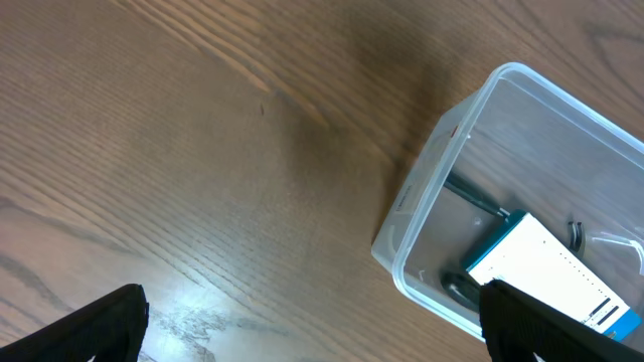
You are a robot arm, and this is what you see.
Input: Along the approach axis, how far is the box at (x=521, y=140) ahead of the jaws?
(A) 0.902m
(B) 0.481m
(C) 0.256m
Output: (C)
Input: Which way is the box, left or right of the gripper jaws?
(A) right
(B) left
Output: (A)
